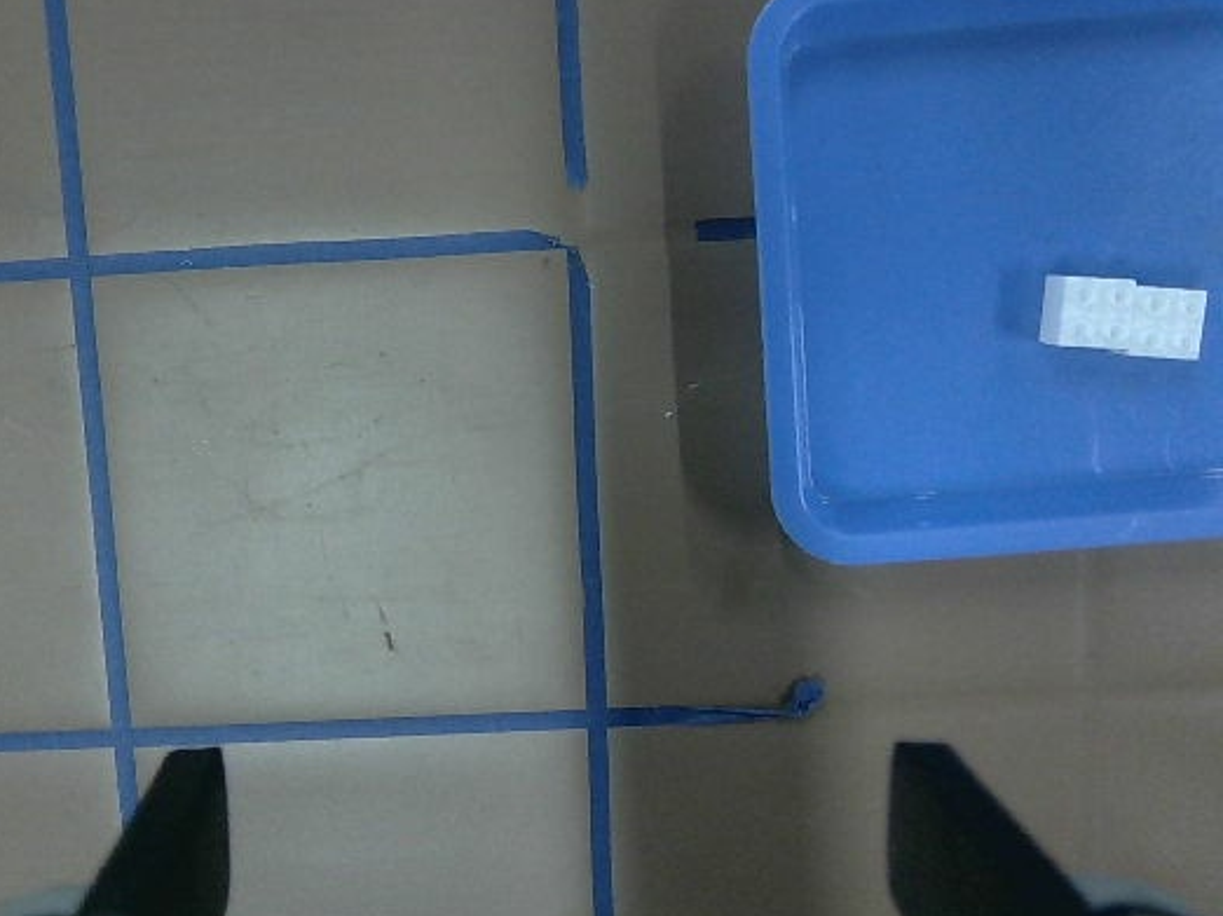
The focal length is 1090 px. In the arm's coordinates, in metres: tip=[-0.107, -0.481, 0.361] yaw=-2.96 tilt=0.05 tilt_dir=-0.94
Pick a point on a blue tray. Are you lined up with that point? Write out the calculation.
Blue tray: at (980, 127)
Spot straight below the gripper: (527, 432)
Error right in the image ≈ 0.214 m
Error up in the image ≈ 0.140 m
Image right, in the arm's axes = (cos(yaw), sin(yaw)) = (cos(-2.96), sin(-2.96)) = (-0.984, -0.181)
Image up, in the arm's axes = (-sin(yaw), cos(yaw)) = (0.181, -0.984)
Move = error right * image right + error up * image up = 0.214 * (-0.984, -0.181) + 0.140 * (0.181, -0.984) = (-0.185, -0.176) m
Goal = tip + move = (-0.107, -0.481) + (-0.185, -0.176) = (-0.292, -0.657) m
Length of the move = sqrt((-0.185)^2 + (-0.176)^2) = 0.255 m
Lined up (within 0.02 m)? 0.255 >= 0.02, so no
